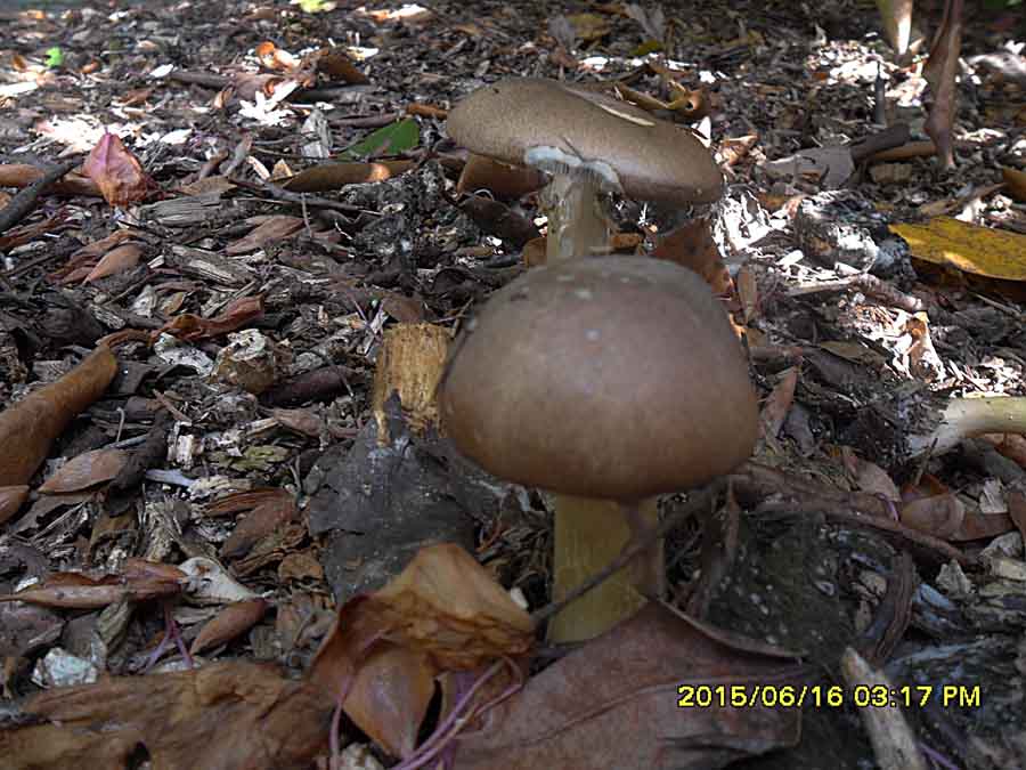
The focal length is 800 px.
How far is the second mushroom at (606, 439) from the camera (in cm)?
24.1
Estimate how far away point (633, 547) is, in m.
0.23
